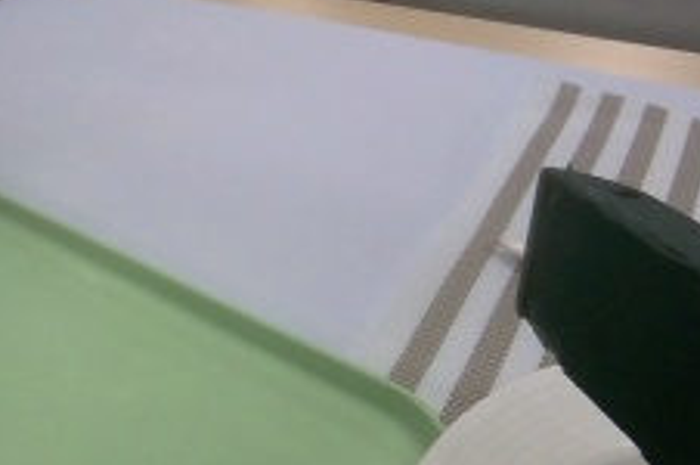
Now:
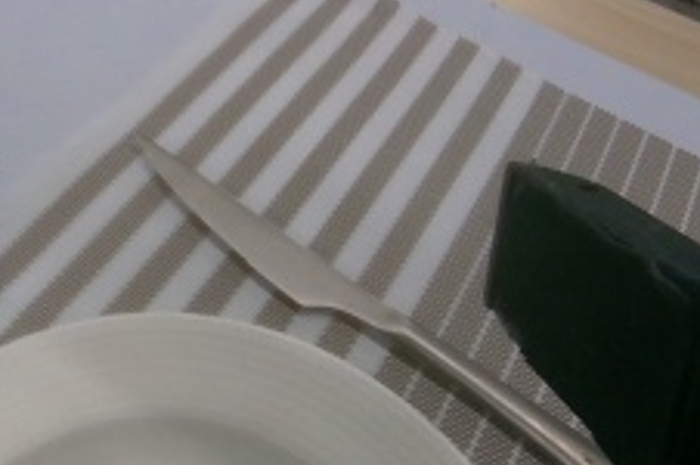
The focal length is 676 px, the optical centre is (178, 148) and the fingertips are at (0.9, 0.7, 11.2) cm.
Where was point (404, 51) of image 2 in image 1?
[695, 146]
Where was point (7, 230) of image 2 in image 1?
[403, 327]
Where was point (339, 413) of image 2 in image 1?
out of view
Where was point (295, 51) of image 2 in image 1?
[592, 157]
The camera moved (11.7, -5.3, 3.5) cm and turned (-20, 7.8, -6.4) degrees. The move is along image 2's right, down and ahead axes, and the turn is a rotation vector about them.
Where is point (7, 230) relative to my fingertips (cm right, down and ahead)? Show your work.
Match in image 1: (403, 327)
Lens distortion: small
Without the rotation = (403, 327) rotated by (20, -7.8, 6.4) degrees = (291, 102)
Parallax in x = 291 - 7 = 284 px
Pixels from centre = 291 - 178 = 113 px
Depth = (focal length · move right - pixels from centre · move ahead) / parallax = (676 · 11.7 - 113 · 3.5) / 284 = (7909.2 - 395.5) / 284 = 7513.7 / 284 = 26.5 cm
Right of the camera = (x - centre x) · depth / focal length = (7 - 178) · 26.5 / 676 = -6.7 cm
Down from the camera = (y - centre y) · depth / focal length = (230 - 148) · 26.5 / 676 = 3.2 cm
From the fingertips = (right, down, depth) - fingertips = (-6.7, 3.2, 26.5) - (0.9, 0.7, 11.2) = (-7.6, 2.5, 15.3) cm
Would closing now pinch that exact spot? no
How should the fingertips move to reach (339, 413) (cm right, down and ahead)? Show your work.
Match in image 1: out of view, so can't triangulate
Estimated depth ≈ 19.3 cm
Right of the camera = (x - centre x) · depth / focal length = (339 - 178) · 19.3 / 676 = 4.6 cm
Down from the camera = (y - centre y) · depth / focal length = (413 - 148) · 19.3 / 676 = 7.6 cm
From the fingertips = (right, down, depth) - fingertips = (4.6, 7.6, 19.3) - (0.9, 0.7, 11.2) = (3.7, 6.9, 8.1) cm
Would closing now pinch that exact spot? no
